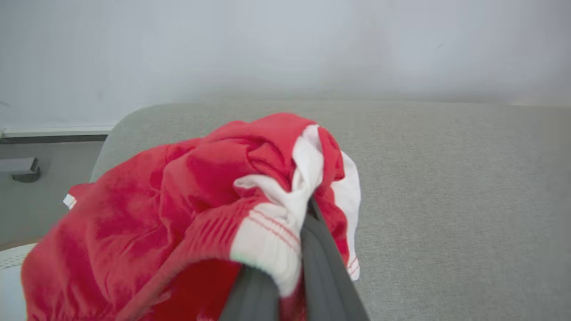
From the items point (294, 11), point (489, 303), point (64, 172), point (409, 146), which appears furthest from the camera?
point (64, 172)

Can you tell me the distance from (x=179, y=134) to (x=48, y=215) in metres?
0.560

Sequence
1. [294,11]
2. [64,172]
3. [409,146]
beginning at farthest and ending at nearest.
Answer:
[64,172] > [294,11] > [409,146]

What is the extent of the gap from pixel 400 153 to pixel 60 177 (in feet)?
2.844

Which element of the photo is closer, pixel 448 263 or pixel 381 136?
pixel 448 263

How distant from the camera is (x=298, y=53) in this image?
1.534 ft

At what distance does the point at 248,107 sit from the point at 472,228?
34.7 centimetres

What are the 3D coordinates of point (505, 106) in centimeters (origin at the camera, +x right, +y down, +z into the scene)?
(43.2, -9.6, 41.1)

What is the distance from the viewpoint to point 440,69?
52.7 centimetres

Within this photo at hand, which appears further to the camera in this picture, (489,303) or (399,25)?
(399,25)

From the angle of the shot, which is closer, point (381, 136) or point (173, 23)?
point (381, 136)

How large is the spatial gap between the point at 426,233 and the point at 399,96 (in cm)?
45.9

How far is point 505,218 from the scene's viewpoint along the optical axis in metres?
0.271

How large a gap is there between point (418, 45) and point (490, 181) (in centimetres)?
32.1

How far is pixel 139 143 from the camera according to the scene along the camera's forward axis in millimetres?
313

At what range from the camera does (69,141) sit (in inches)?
26.27

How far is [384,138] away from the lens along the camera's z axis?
1.082ft

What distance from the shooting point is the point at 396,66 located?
51.1cm

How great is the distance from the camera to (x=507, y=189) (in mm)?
295

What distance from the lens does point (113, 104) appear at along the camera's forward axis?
0.570 meters

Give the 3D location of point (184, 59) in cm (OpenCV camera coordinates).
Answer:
(-21.4, -20.5, 46.7)

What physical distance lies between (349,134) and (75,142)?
825 mm

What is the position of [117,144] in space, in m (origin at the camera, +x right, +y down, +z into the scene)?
(-0.246, -0.017, 0.320)
